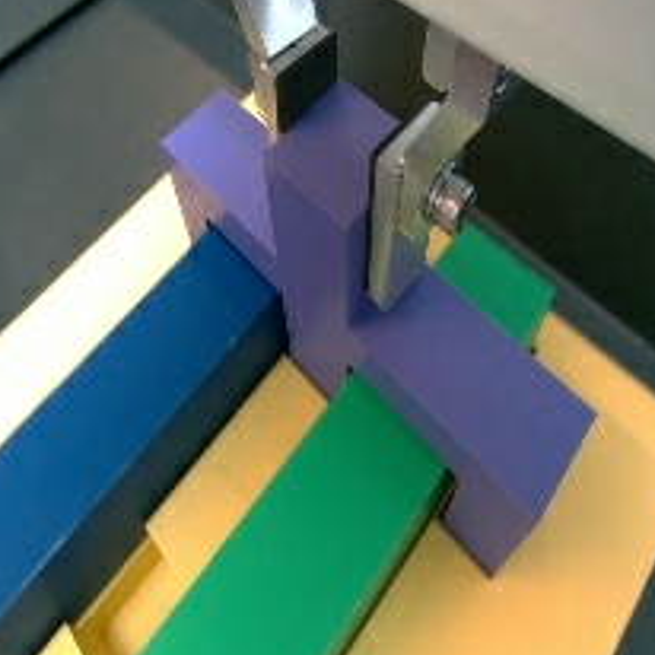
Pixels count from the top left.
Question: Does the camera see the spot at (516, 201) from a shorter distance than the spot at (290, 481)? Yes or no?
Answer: no

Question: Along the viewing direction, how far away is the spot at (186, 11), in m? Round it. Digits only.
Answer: 0.39

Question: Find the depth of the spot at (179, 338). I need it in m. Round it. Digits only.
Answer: 0.17

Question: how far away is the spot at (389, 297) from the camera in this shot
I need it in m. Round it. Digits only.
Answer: 0.14

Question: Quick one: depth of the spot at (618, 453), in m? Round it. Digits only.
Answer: 0.17

